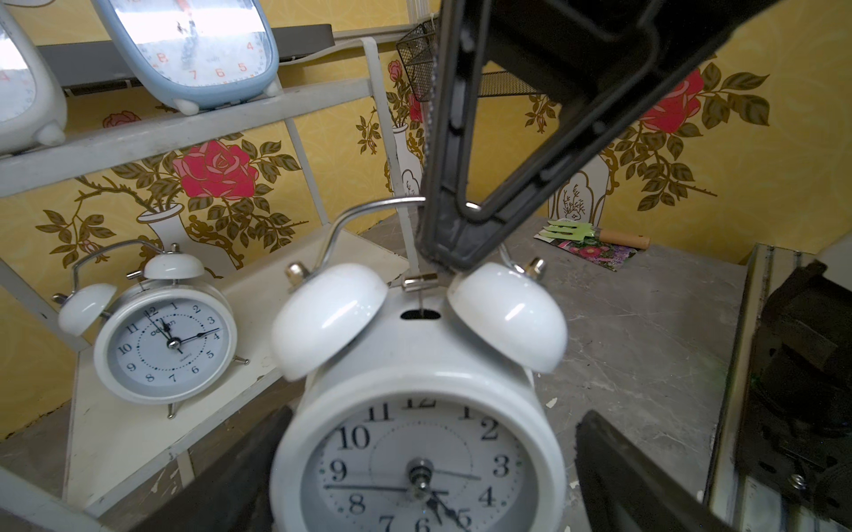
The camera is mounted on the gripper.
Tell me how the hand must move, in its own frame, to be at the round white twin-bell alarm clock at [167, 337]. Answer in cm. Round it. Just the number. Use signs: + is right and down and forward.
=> (-18, 5, 10)
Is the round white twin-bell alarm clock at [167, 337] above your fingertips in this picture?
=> Yes
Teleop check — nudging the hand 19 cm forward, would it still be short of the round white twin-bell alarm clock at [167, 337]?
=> No
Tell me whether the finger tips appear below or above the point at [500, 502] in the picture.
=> Above
